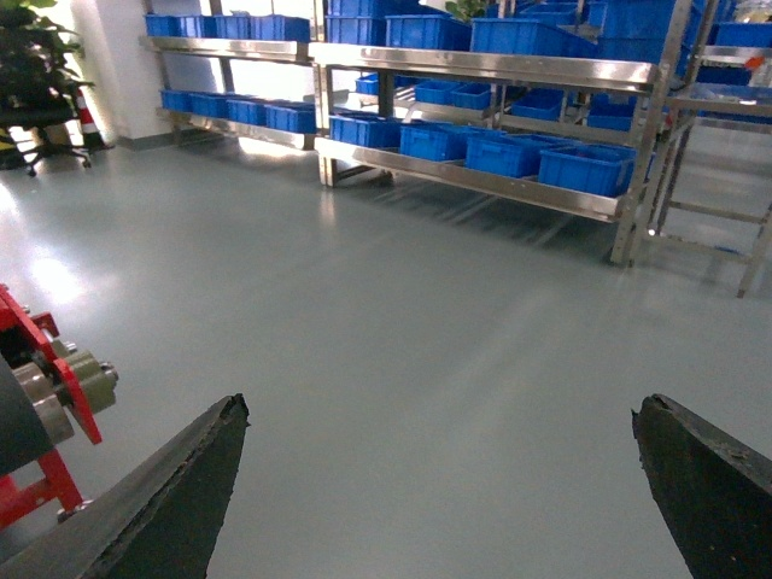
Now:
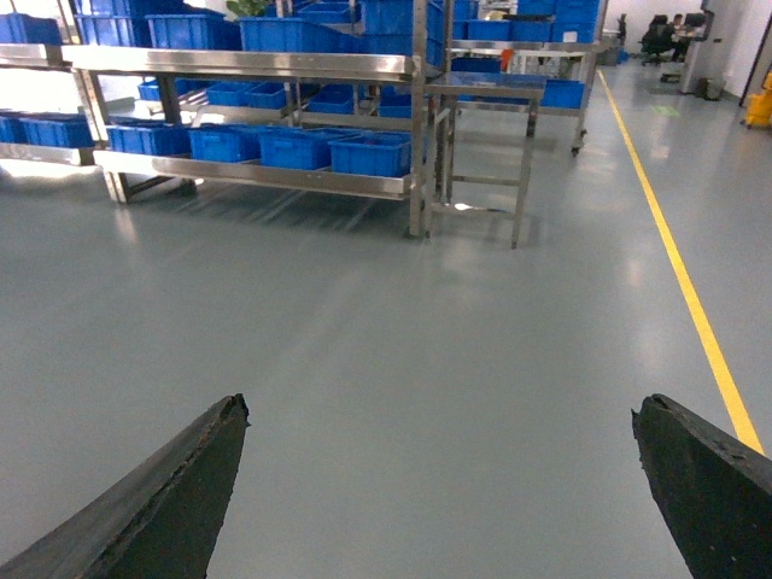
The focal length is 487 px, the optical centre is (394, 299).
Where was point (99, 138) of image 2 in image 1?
[322, 126]
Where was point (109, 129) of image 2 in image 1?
[331, 119]
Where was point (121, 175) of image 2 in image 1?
[333, 161]
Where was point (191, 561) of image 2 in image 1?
on the gripper
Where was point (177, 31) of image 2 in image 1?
[412, 31]
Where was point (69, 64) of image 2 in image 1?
[311, 59]
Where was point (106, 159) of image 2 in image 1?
[323, 146]
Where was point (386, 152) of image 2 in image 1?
[604, 168]
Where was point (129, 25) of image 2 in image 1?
[369, 25]
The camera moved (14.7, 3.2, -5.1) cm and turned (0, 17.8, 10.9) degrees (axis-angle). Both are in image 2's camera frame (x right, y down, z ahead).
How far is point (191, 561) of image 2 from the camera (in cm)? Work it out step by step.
Same point in image 1: it moves with the camera, so can't triangulate
Depth by eye ≈ 7.9 cm
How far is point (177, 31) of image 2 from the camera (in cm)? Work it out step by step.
Same point in image 1: (412, 31)
Lens distortion: small
Without the rotation = (412, 31) rotated by (0, -17.8, -10.9) degrees = (203, 33)
Parallax in x = 203 - 177 = 26 px
Pixels from centre = 203 - 394 = -191 px
Depth = (focal length * move right - pixels from centre * move ahead) / parallax = (487 * 14.7 - (-191) * (-5.1)) / 26 = (7158.9 - 974.1) / 26 = 6184.8 / 26 = 237.9 cm
